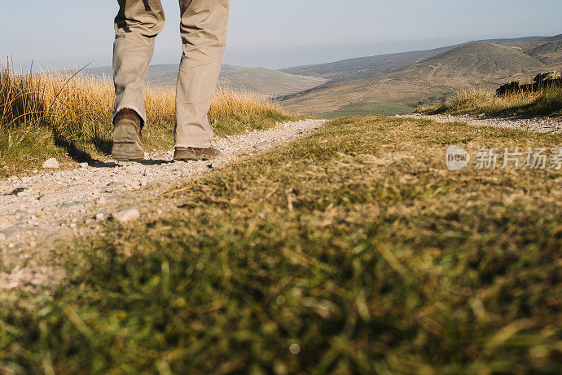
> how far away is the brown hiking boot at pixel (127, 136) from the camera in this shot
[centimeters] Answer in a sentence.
The range from the camera to the brown hiking boot at pixel (127, 136) is 170.3 cm.
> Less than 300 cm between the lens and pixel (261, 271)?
yes
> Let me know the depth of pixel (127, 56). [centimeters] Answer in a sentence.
In this image, the depth of pixel (127, 56) is roughly 171.9 cm.
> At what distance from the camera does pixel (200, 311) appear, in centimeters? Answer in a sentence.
Pixel (200, 311) sits 119.5 cm from the camera.
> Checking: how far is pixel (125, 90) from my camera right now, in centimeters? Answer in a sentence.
The distance from the camera to pixel (125, 90) is 170.9 cm.
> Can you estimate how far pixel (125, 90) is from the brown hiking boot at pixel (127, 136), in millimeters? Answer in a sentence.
Measured point to point, the brown hiking boot at pixel (127, 136) and pixel (125, 90) are 172 mm apart.
